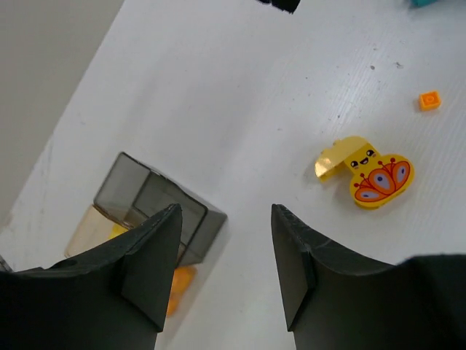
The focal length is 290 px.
The grey box at (x=135, y=191), left of the hand or right of it?
A: left B: right
A
Tell me the along-axis distance from the gripper's tips to the grey box at (x=135, y=191).
A: 35 centimeters B: 17 centimeters C: 70 centimeters
B
